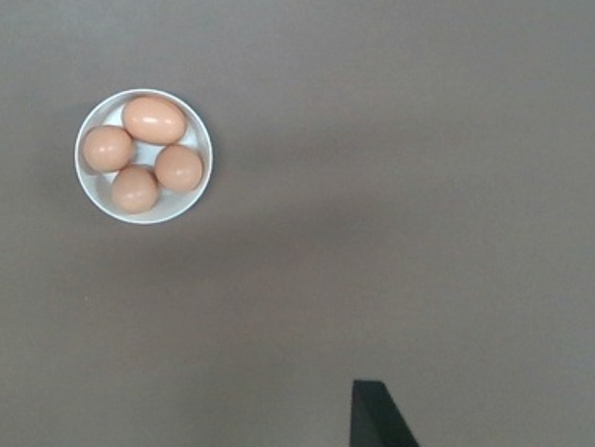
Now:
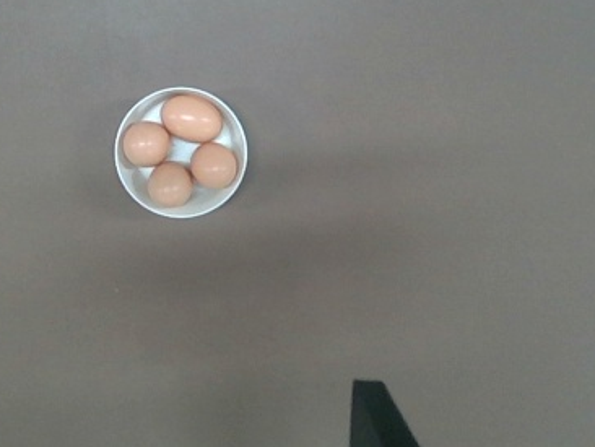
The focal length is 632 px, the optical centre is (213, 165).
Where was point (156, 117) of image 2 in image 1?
[118, 121]
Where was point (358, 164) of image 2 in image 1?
[329, 161]
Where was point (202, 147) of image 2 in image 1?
[166, 149]
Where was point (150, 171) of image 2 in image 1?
[113, 176]
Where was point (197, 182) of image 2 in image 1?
[162, 186]
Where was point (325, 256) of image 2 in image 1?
[299, 255]
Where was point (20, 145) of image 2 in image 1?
out of view
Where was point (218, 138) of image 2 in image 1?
[183, 140]
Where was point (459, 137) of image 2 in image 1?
[431, 129]
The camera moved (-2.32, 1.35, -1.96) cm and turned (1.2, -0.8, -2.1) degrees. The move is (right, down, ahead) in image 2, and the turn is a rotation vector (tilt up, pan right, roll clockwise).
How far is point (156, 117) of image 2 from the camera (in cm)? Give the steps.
Same point in image 1: (118, 121)
Lens distortion: small
With the camera's turn undone = (118, 121) rotated by (-1.2, 0.8, 2.1) degrees = (129, 131)
Shift in x = 129 - 156 = -27 px
Pixels from centre = 129 - 213 = -84 px
Depth = (focal length * move right - pixels from centre * move ahead) / shift = (632 * (-2.32) - (-84) * (-1.96)) / (-27) = (-1466.24 - 164.64) / (-27) = -1630.88 / (-27) = 60.4 cm
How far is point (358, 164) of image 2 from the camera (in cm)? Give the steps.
Same point in image 1: (329, 161)
Lens distortion: small
With the camera's turn undone = (329, 161) rotated by (-1.2, 0.8, 2.1) degrees = (338, 179)
Shift in x = 338 - 358 = -20 px
Pixels from centre = 338 - 213 = 125 px
Depth = (focal length * move right - pixels from centre * move ahead) / shift = (632 * (-2.32) - 125 * (-1.96)) / (-20) = (-1466.24 - (-245)) / (-20) = -1221.24 / (-20) = 61.1 cm
